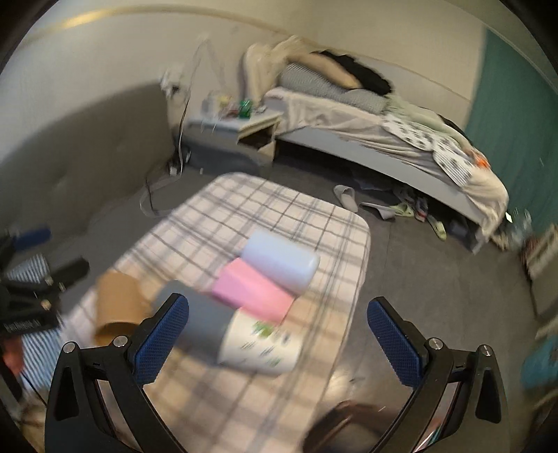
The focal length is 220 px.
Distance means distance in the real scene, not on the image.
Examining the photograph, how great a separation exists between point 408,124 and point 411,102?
3.990ft

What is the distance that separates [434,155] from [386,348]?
142.9 cm

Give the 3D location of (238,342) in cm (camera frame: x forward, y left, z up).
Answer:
(20.3, 4.1, -11.3)

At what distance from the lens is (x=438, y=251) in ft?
3.851

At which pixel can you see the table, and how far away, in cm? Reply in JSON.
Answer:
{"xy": [272, 195], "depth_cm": 50.7}

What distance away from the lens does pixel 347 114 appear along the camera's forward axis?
1202 millimetres

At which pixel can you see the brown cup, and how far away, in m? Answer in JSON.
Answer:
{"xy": [118, 306], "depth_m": 0.188}

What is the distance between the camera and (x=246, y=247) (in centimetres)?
30.1

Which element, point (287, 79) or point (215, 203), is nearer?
point (215, 203)

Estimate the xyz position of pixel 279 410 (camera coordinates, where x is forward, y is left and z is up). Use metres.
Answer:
(0.197, -0.001, -0.214)

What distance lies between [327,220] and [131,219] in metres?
0.698

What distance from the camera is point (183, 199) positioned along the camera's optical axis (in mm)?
776

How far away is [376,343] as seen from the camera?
749 millimetres

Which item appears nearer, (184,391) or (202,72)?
(184,391)

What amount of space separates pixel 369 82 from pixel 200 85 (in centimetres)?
119.7

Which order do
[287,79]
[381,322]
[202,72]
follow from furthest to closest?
[287,79], [202,72], [381,322]

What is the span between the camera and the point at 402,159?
1.160 m

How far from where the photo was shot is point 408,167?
116.8 cm

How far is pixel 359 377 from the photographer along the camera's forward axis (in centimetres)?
64.6
